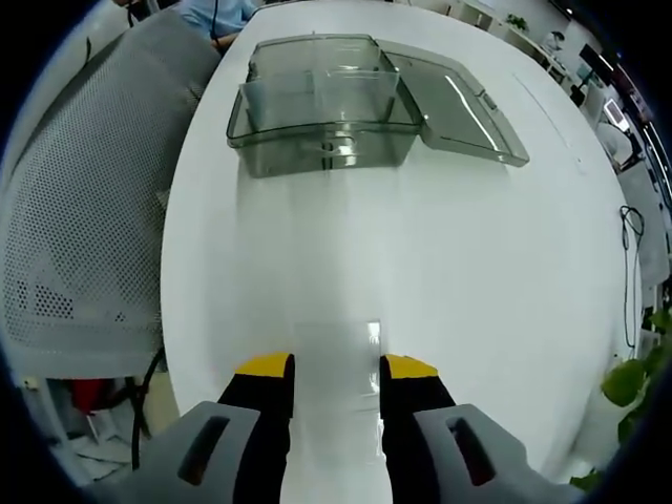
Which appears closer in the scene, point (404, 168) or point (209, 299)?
point (209, 299)

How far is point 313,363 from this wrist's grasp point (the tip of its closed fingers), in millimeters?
19

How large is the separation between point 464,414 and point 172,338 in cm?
17.2

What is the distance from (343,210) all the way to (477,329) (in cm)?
12.2

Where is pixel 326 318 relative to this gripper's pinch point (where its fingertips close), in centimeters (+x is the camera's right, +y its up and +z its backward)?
(-1.0, 2.6, 0.0)

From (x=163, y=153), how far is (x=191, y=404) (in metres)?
0.23

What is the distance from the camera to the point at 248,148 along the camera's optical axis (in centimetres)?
10.7

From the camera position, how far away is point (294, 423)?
10.9 cm

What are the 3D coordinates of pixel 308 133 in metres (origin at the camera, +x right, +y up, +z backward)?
(-0.015, 0.065, -0.103)

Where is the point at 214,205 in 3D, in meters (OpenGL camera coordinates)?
(-0.088, 0.037, -0.141)

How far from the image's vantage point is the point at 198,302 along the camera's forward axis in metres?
0.12

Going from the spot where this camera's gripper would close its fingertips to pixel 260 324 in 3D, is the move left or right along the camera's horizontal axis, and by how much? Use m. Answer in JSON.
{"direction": "left", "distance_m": 0.049}

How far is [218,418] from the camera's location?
0.168 feet

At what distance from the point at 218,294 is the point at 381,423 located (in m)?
0.13

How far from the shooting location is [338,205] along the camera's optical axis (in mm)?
142

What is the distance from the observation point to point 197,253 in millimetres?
133

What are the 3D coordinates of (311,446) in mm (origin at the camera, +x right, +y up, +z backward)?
(-16, -124, -105)

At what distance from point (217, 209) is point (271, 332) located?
9.3 cm

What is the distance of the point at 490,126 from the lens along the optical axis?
0.14 meters

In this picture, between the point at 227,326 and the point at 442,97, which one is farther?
the point at 442,97

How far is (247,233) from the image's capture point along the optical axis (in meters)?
0.14

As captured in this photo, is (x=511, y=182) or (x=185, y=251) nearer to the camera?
(x=185, y=251)

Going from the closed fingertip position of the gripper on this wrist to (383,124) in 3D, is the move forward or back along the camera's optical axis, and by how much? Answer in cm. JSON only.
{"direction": "back", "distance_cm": 2.4}

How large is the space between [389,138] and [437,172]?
0.06m

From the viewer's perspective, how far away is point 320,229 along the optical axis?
0.14 metres
